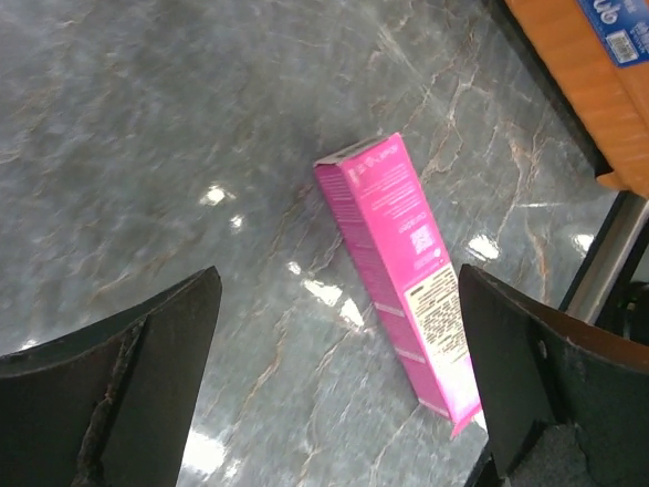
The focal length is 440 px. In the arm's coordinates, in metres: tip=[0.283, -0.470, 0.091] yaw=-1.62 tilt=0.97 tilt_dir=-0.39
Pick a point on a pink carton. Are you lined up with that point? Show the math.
Pink carton: pixel (370, 185)
Where the gripper would land if lowered vertically: (272, 262)
Offset right in the image ≈ 0.038 m
Offset up in the image ≈ 0.038 m
Image right, in the arm's axes = (cos(yaw), sin(yaw)) = (cos(-1.62), sin(-1.62)) = (-0.049, -0.999)
Image up, in the arm's axes = (-sin(yaw), cos(yaw)) = (0.999, -0.049)
Move = offset right * image right + offset up * image up = 0.038 * (-0.049, -0.999) + 0.038 * (0.999, -0.049) = (0.036, -0.040) m
Target = tip + move = (0.283, -0.470) + (0.036, -0.040) = (0.319, -0.510) m
Distance to move = sqrt(0.036^2 + (-0.040)^2) = 0.054 m
Lined up (within 0.02 m)? 0.054 >= 0.02, so no
